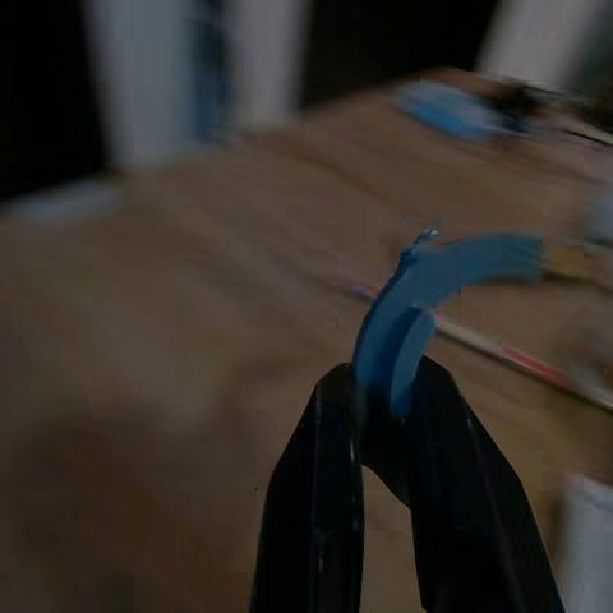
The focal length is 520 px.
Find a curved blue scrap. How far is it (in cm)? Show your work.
Position in the image: (399, 322)
Opposite edges: (356, 383), (501, 234)
Size in the image = sqrt((501 - 356)**2 + (383 - 234)**2) = 208 px
Real size ~ 3.7 cm
Depth = focal length * real size / size in the image = 520 * 3.7 / 208 = 9.2 cm
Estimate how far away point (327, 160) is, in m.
0.424
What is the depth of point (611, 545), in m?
0.221
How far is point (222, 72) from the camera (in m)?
0.761
